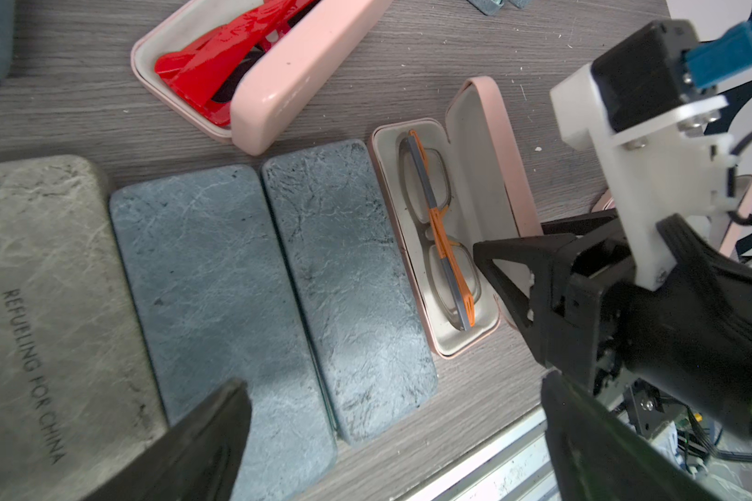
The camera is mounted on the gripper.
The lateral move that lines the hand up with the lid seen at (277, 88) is 2 in left.
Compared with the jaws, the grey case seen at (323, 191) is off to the left.
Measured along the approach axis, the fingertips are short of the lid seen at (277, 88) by 3 in.
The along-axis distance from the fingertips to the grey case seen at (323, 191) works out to 4 in.
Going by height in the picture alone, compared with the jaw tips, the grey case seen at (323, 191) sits higher.
